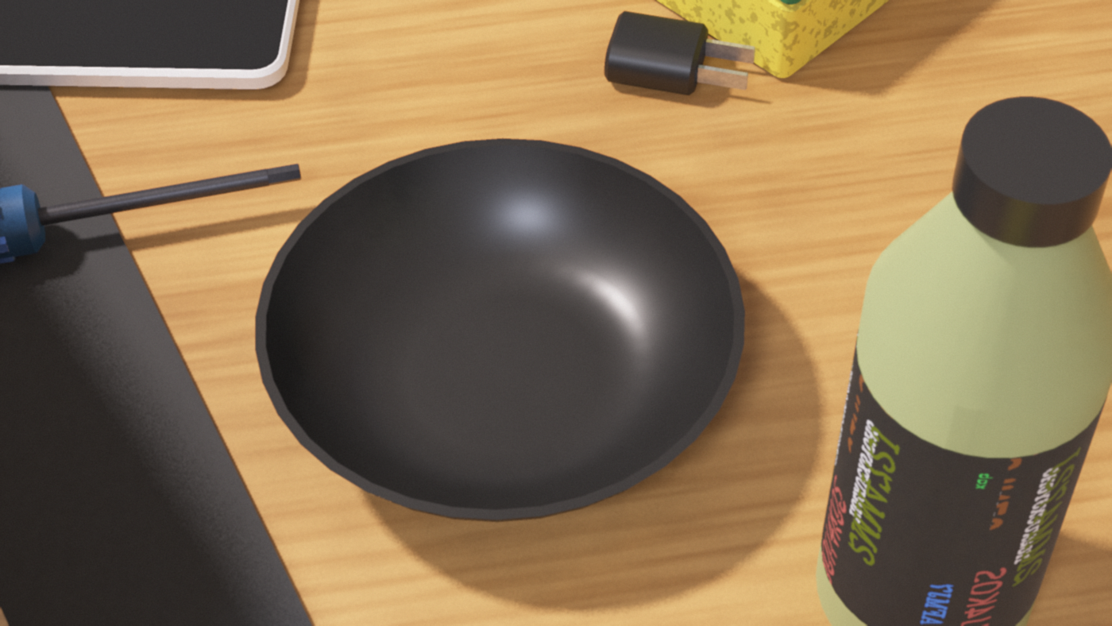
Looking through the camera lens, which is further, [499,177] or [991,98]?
[991,98]

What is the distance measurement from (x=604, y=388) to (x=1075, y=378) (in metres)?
0.173

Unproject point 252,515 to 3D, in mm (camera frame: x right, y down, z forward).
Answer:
(-83, 55, 528)

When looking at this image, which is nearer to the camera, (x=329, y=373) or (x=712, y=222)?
(x=329, y=373)

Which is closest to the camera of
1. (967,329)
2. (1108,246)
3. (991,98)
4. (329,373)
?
(967,329)

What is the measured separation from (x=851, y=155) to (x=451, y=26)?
14.3 cm

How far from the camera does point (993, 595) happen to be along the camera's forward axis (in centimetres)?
46.7

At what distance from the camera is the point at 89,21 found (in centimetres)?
64.2

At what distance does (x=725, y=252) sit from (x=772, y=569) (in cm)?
9.2

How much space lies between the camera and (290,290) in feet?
1.800

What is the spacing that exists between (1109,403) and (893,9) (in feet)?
0.565

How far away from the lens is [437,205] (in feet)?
1.898

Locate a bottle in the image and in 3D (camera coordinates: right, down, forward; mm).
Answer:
(974, 382), at (88, 15, 406)

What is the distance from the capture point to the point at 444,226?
579 millimetres

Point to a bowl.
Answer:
(500, 329)

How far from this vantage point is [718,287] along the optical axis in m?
0.546

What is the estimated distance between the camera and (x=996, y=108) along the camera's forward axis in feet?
1.293

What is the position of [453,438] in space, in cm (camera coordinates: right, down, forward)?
(-2.9, 3.5, 54.1)

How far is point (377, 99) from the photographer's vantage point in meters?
0.633
